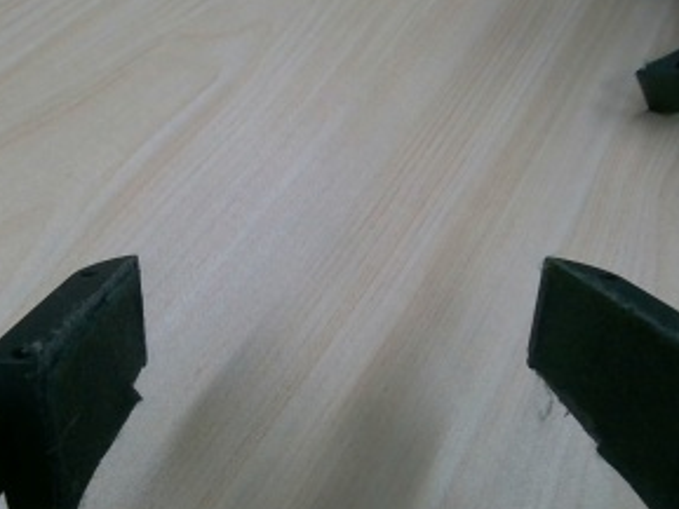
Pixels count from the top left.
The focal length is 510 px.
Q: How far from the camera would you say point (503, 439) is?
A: 129 millimetres
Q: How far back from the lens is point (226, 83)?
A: 174 millimetres
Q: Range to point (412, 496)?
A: 119 millimetres
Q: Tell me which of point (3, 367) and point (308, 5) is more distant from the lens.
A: point (308, 5)
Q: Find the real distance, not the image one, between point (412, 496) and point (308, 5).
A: 175 millimetres
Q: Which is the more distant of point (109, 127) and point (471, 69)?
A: point (471, 69)
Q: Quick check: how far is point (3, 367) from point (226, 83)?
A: 136 millimetres
